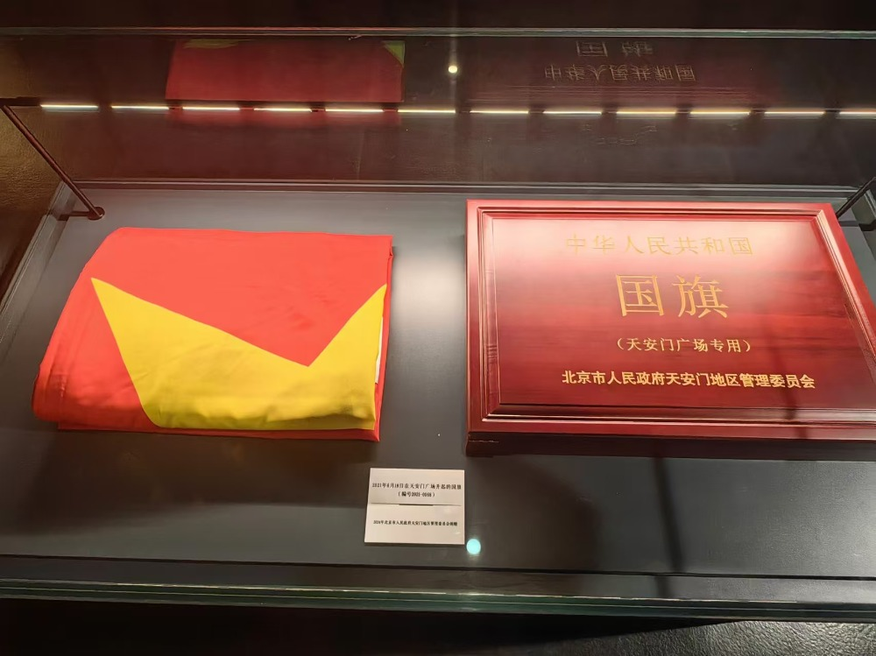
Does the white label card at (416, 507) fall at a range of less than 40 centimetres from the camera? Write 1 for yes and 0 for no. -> 0
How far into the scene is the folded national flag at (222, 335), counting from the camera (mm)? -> 892 millimetres.
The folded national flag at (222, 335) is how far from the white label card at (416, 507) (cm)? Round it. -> 34 centimetres.
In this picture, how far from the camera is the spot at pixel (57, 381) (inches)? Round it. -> 34 inches.
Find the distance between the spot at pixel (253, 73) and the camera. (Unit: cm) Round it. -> 84 centimetres.
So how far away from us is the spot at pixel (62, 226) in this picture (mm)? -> 1076 millimetres.
